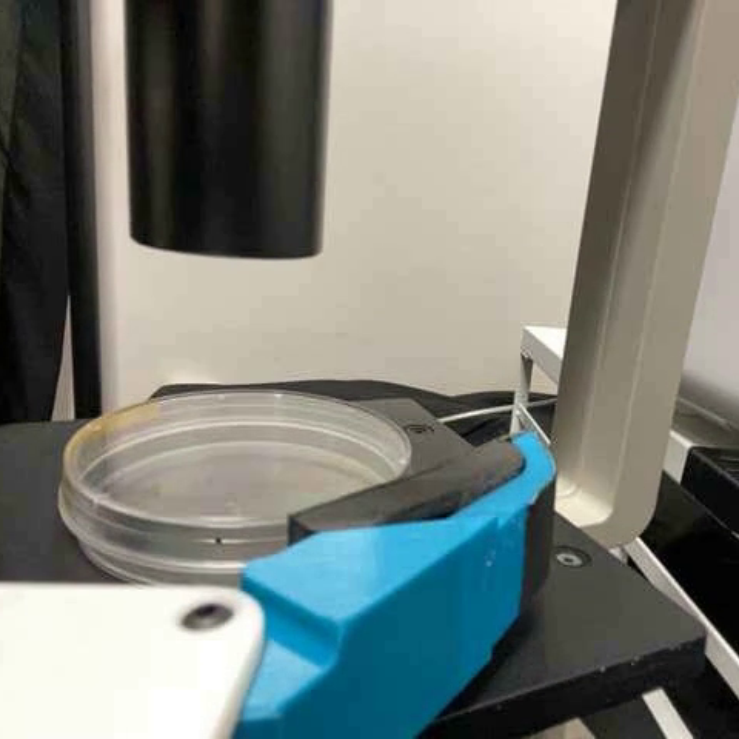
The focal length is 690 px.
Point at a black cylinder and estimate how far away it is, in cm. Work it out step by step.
Pixel: (225, 73)
Endpoints: (128, 129), (324, 129)
Size in pixels = 324 - 128 = 196 px
True size: about 4.2 cm
Depth = focal length * true size / size in pixels = 690 * 4.2 / 196 = 14.8 cm
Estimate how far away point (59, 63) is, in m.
0.761
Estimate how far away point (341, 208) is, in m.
0.914
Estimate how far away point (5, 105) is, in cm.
75.0
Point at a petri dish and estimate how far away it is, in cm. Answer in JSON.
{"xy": [180, 485], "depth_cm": 17.8}
